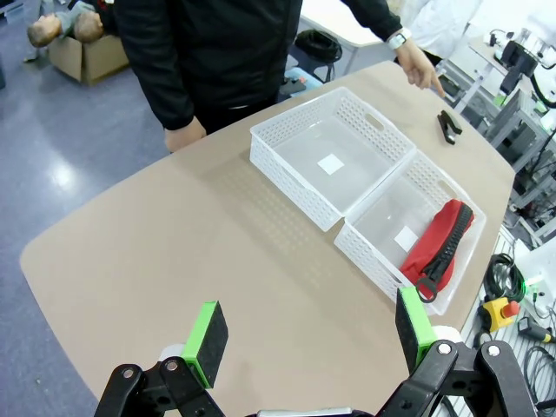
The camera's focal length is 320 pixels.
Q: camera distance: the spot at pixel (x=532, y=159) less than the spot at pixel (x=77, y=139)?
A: nope
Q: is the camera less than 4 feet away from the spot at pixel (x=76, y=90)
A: nope
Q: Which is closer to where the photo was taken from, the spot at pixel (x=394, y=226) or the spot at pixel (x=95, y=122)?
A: the spot at pixel (x=394, y=226)
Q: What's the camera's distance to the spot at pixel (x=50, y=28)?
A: ~4.6 feet
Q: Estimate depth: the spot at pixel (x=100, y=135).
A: ~5.3 feet
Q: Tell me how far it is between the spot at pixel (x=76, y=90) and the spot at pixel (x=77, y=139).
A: ~1.7 feet
